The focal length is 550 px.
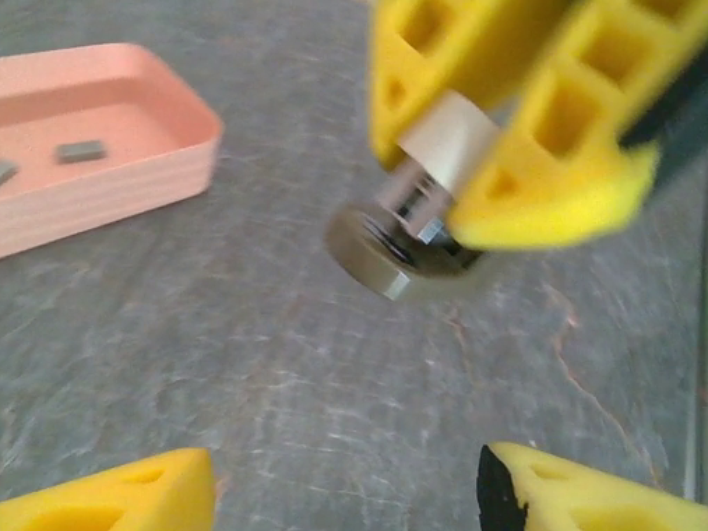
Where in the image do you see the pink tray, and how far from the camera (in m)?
(109, 199), 0.300 m

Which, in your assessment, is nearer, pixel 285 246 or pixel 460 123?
pixel 460 123

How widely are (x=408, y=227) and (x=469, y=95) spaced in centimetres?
3.2

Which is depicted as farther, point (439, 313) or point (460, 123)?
point (439, 313)

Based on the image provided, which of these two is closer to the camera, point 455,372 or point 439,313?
point 455,372

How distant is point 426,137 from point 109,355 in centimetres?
21.2

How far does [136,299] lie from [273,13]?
0.402 m

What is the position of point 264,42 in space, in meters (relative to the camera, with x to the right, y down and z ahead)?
(-0.085, -0.212, 0.521)

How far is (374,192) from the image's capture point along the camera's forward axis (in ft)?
1.289

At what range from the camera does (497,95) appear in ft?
0.417

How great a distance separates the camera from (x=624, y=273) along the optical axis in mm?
387

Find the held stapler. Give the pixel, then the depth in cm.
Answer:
[446,147], 10.7 cm

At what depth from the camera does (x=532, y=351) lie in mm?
318

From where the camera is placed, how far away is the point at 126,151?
0.363 meters

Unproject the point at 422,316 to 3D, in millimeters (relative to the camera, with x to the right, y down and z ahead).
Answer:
(40, 30, 320)

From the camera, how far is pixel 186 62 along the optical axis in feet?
1.527

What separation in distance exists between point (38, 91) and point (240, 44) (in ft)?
0.672

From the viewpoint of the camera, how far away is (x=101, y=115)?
0.384 metres

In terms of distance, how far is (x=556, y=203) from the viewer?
0.096m
